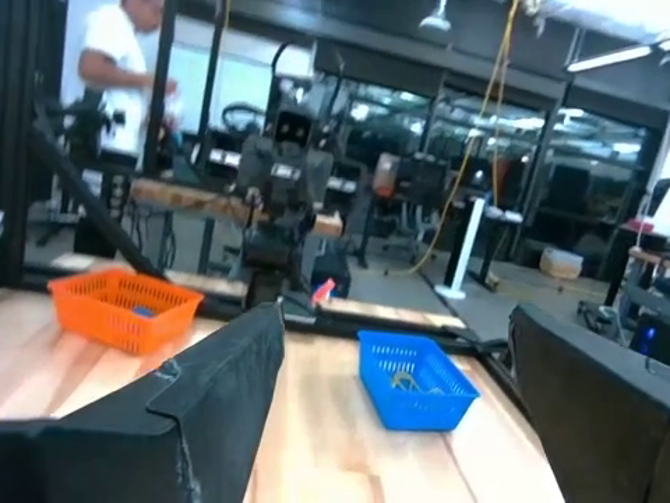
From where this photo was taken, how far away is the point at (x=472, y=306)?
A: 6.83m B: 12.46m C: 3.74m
C

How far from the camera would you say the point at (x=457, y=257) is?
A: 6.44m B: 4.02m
B

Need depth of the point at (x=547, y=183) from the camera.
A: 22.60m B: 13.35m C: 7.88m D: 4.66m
D

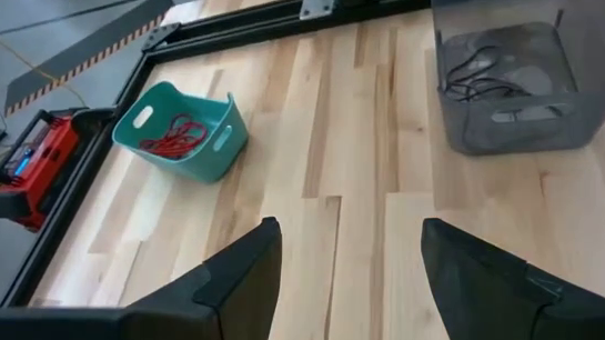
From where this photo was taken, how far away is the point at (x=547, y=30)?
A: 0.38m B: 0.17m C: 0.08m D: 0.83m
A

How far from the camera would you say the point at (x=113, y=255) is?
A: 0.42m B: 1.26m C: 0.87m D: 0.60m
A

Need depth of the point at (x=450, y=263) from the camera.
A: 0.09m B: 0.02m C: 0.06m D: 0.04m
A

